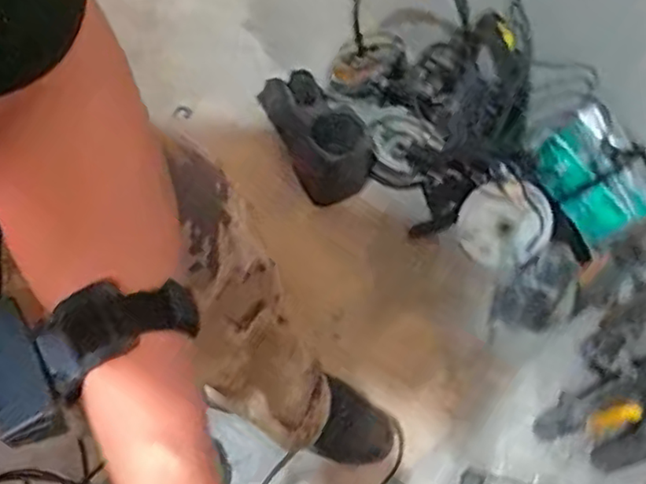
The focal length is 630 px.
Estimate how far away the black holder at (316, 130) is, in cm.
97.8
